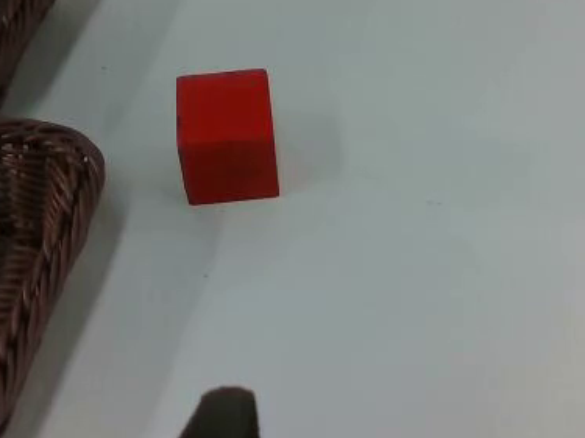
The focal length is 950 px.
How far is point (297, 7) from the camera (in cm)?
59.8
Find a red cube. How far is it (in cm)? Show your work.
Position in the image: (226, 134)
Opposite edges: (219, 71), (231, 202)
Size in pixels = sqrt((231 - 219)^2 + (202 - 71)^2) = 132 px
Physical size: about 6.8 cm
Depth = focal length * physical size / size in pixels = 950 * 6.8 / 132 = 48.9 cm
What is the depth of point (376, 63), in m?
0.56
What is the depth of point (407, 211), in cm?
48.8
